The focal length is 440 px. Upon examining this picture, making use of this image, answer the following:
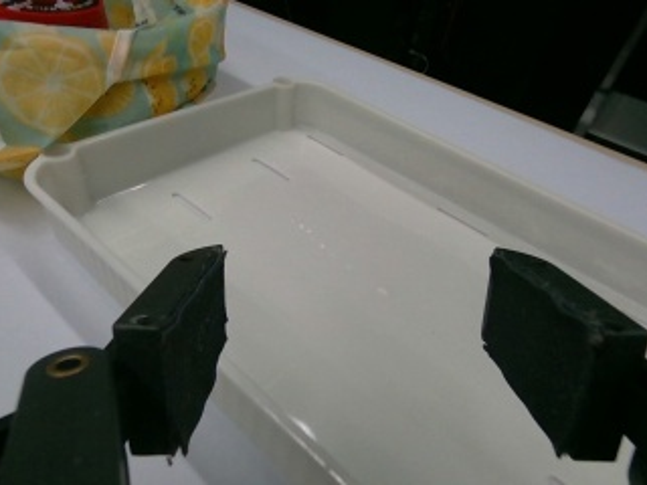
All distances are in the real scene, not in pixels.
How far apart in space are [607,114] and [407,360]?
176.5 centimetres

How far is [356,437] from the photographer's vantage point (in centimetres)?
17.0

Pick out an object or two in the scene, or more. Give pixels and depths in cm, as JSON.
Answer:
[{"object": "tray", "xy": [189, 126], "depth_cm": 27.4}]

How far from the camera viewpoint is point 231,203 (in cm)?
26.6

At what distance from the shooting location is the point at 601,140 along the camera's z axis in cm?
164.6

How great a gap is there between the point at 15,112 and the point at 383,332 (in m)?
0.21

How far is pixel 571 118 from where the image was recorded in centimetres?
160.3

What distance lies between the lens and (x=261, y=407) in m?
0.13

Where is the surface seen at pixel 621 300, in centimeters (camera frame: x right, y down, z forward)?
(16.6, 3.2, 24.7)

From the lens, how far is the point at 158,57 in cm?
24.8

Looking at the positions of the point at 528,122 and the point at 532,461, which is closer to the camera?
the point at 532,461

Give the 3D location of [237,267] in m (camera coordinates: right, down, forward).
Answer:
(-0.045, 0.013, 0.227)

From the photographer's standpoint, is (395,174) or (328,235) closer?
(328,235)

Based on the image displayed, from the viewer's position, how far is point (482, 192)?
27.8 cm

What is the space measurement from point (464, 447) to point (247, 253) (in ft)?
0.45

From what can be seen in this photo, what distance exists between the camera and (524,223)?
0.880ft

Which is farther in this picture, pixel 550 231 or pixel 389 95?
pixel 389 95

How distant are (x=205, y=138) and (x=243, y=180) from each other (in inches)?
1.56
